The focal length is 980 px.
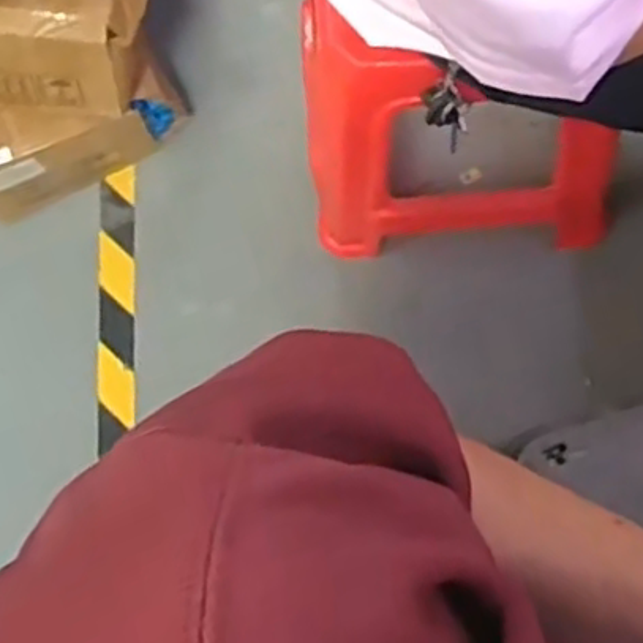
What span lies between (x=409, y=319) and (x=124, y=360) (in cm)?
35.8

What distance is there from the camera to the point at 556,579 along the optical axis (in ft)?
1.223

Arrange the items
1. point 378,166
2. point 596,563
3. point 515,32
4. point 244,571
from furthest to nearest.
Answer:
point 378,166 > point 515,32 > point 596,563 > point 244,571

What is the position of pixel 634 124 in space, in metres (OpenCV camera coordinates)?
(0.258, -0.163, 0.776)

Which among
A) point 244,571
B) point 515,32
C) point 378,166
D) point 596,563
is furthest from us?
point 378,166

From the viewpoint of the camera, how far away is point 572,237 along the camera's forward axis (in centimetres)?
108.2

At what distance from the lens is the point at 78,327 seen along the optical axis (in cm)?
150.3

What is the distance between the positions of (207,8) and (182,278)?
1.208ft

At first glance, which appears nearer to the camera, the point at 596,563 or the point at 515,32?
the point at 596,563

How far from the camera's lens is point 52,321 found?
4.875 feet

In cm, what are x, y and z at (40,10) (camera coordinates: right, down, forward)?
(-27.2, -30.5, 96.0)

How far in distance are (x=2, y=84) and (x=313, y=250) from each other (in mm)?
416

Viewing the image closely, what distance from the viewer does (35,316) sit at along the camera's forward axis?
147.2 cm

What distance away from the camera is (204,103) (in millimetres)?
1251

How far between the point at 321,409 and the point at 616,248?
0.976 meters

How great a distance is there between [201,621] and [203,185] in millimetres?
1085

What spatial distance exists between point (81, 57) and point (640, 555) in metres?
0.836

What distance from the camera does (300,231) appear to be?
1.249m

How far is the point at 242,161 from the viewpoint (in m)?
1.247

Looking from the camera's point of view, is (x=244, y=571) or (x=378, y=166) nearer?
(x=244, y=571)

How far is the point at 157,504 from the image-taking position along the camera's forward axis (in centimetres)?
20.9

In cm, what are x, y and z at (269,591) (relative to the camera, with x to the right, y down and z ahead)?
(-0.9, 5.1, 19.4)
